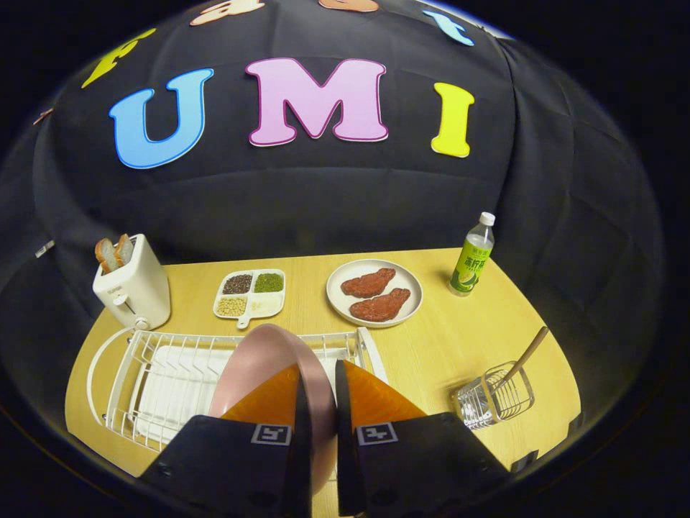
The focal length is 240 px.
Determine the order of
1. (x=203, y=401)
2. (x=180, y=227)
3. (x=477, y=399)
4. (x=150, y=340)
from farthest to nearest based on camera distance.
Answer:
(x=180, y=227) → (x=150, y=340) → (x=203, y=401) → (x=477, y=399)

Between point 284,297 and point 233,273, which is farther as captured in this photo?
point 233,273

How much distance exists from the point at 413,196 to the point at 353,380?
2.184ft

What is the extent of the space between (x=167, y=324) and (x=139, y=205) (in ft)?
1.304

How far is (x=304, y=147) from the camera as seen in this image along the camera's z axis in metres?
0.513

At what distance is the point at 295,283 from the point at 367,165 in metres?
0.398

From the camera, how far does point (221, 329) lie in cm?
39.0

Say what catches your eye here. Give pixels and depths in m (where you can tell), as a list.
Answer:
- white wire dish rack (147, 381)
- small wire basket (496, 396)
- wooden-handled spoon (525, 356)
- pink plate (266, 360)
- wooden table (435, 345): 0.381 m
- white toaster (136, 291): 0.300 m

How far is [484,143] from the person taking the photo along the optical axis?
0.612 m

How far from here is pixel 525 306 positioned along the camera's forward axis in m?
0.453

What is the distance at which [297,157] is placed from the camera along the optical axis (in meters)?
0.525

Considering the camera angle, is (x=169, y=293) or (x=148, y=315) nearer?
(x=148, y=315)

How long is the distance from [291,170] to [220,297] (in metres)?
0.387

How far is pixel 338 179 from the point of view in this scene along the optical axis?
588 mm

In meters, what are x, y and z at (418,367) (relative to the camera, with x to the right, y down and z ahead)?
(0.128, 0.206, 0.344)

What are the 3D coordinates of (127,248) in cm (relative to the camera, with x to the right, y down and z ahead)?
(-46.0, -3.3, 34.1)

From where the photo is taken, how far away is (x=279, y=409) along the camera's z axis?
0.270 feet

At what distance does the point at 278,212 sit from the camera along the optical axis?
0.599m
